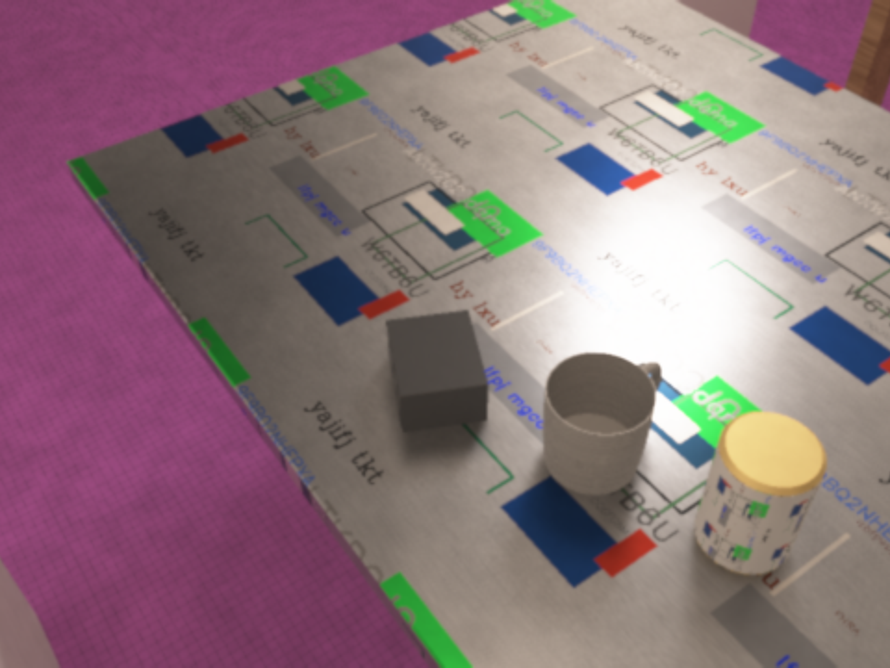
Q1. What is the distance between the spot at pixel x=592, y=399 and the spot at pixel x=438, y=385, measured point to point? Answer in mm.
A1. 133

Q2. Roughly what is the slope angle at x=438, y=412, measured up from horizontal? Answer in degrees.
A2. 90

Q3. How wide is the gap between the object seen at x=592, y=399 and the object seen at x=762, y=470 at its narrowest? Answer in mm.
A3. 54

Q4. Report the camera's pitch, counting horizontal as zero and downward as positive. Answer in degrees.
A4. 45

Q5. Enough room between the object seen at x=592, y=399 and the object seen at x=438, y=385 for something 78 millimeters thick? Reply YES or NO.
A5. NO

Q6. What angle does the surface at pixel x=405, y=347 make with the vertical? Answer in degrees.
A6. 90

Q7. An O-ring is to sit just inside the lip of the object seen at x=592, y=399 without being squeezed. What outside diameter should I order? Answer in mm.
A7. 85

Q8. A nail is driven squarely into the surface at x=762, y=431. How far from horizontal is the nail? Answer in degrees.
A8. 90

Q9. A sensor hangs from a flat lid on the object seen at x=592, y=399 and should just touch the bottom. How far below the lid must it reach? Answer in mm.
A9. 74

